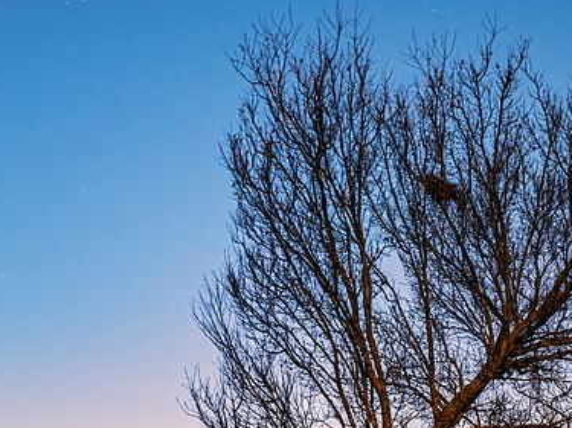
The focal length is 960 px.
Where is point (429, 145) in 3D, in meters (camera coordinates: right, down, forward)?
(1.85, -0.89, 12.79)

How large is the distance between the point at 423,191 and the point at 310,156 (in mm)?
1509

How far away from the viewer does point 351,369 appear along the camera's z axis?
477 inches

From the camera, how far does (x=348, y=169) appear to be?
493 inches

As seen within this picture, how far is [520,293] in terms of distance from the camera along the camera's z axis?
1220cm

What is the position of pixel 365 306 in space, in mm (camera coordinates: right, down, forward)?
(981, 1177, 12307)

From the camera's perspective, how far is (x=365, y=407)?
39.3 ft

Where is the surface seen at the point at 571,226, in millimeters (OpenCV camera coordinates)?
(3477, 150, 12238)

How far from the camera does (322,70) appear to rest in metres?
13.0

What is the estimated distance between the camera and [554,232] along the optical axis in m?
12.3

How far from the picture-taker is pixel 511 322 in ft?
39.9

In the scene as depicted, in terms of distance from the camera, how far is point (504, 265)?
12062 mm

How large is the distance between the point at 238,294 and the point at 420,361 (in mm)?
2438

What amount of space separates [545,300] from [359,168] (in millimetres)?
2792

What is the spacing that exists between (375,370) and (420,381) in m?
0.61

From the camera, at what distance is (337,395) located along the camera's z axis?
1204 cm

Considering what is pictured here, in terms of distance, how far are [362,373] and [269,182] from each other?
2.74 m

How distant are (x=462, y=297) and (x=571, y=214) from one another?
1.68 metres
